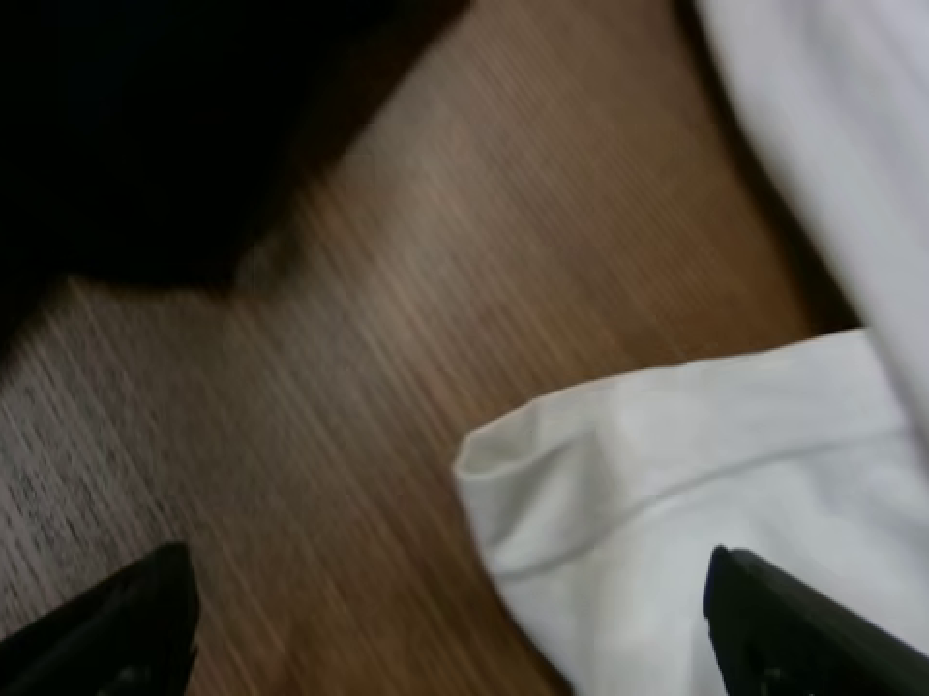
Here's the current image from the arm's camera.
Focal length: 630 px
Prompt: how far forward along the approach axis is the white fabric located at (x=751, y=453) relative to the finger tips
A. 17.4 cm B. 3.6 cm C. 7.9 cm D. 38.2 cm
Response: B

Prompt: The white fabric located at (x=751, y=453) - right of the hand or not?
A. No B. Yes
Response: B

